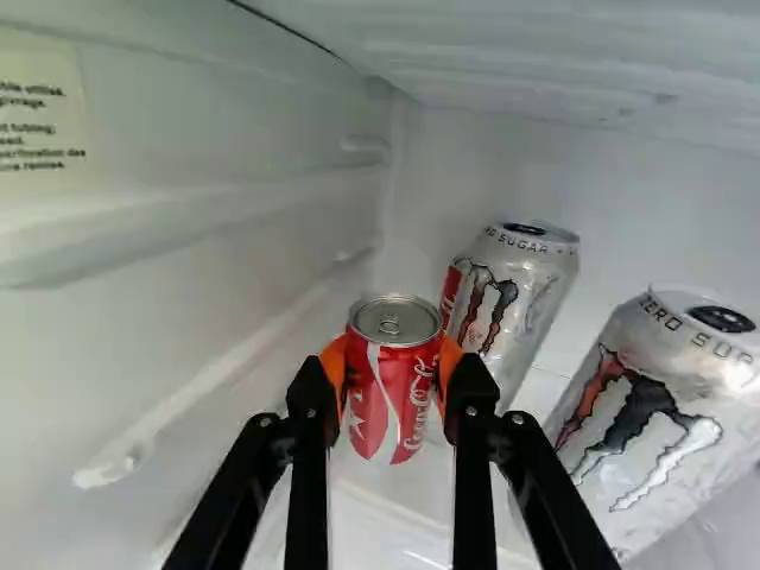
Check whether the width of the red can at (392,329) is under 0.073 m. yes
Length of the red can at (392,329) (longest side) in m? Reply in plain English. That's around 0.108 m.
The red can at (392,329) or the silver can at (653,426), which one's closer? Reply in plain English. I'd say the silver can.
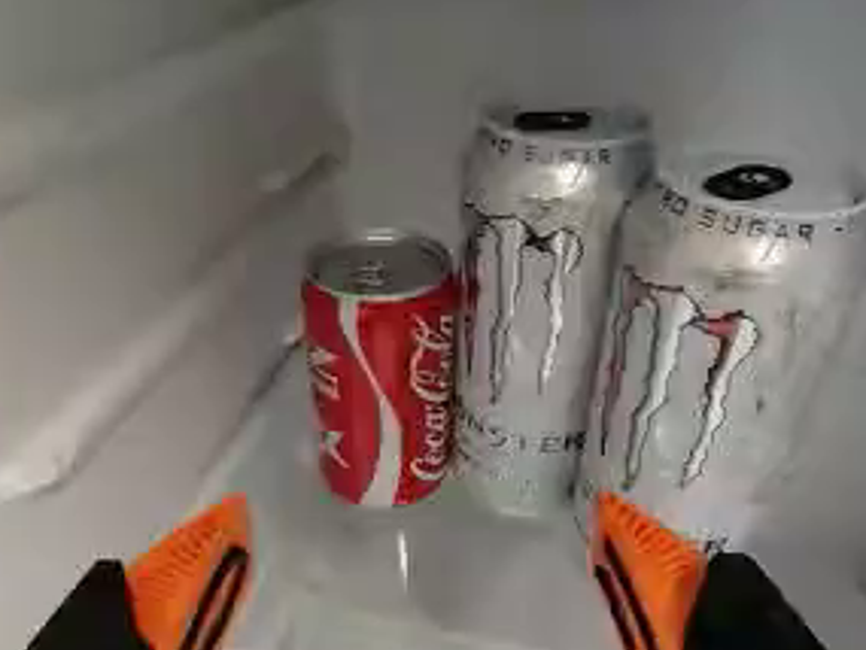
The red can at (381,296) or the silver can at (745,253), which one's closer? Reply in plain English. I'd say the silver can.
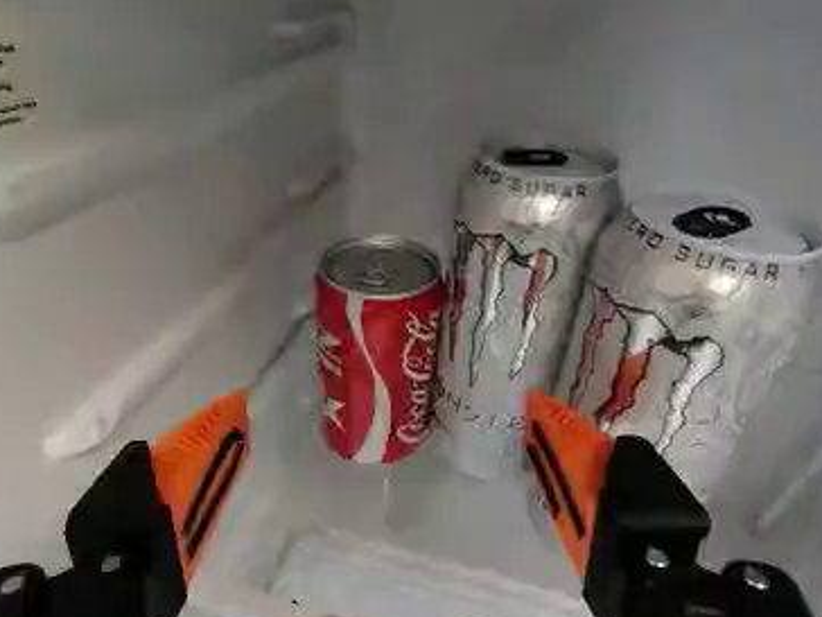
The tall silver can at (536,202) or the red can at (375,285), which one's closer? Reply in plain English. I'd say the tall silver can.
